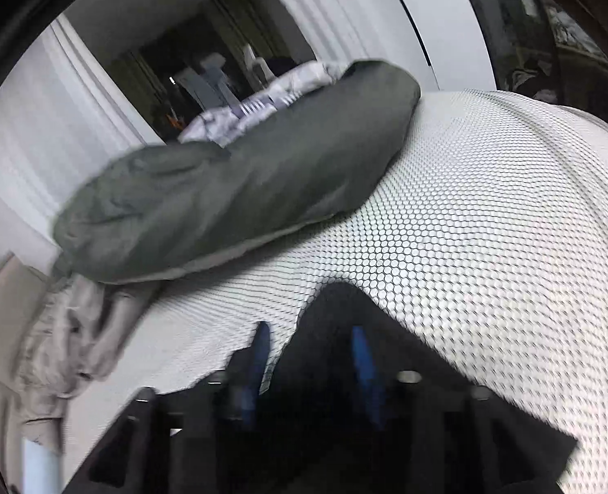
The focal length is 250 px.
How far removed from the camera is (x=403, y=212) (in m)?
0.319

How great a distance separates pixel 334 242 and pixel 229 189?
163 millimetres

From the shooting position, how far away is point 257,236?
0.359 meters

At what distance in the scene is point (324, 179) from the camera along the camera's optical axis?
341 millimetres

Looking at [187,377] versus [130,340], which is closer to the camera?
[187,377]

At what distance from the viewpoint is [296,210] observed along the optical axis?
34.7 centimetres

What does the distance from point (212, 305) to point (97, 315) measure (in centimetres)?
35.9

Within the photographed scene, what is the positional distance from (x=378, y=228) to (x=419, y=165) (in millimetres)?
143

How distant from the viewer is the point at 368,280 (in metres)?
0.279

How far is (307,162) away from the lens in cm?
33.6

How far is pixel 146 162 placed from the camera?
1.829ft

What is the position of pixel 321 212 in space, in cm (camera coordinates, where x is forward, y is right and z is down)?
(35.3, 2.4, -4.8)

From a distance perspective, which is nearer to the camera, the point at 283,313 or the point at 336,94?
the point at 283,313

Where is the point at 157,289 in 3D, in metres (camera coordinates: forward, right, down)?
(0.513, -0.342, 0.094)

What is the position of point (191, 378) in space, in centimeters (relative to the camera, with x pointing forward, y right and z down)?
(30.3, -16.4, 18.7)

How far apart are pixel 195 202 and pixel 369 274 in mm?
261

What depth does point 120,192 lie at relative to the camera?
0.504 metres

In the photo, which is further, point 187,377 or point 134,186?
point 134,186

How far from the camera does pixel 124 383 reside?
0.375 metres

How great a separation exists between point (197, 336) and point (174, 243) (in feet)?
0.490

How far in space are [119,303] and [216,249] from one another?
0.348 meters
